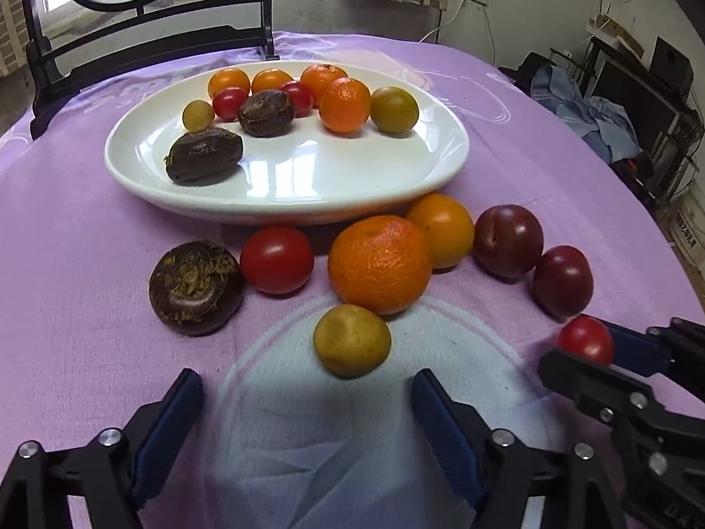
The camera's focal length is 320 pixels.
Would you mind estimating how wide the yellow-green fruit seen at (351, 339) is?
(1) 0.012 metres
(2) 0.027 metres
(2) 0.027 metres
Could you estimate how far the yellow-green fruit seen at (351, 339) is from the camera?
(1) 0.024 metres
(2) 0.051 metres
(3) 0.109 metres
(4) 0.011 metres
(3) 0.109 metres
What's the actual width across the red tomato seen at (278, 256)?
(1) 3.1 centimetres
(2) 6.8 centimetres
(1) 3.1 centimetres
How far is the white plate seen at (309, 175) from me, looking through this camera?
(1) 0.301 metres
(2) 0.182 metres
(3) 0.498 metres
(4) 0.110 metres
(2) 0.182 metres
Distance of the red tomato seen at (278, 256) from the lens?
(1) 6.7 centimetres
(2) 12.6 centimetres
(2) 12.6 centimetres
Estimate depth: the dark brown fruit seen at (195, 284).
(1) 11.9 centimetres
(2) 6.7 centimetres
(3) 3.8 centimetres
(1) 11.9 centimetres
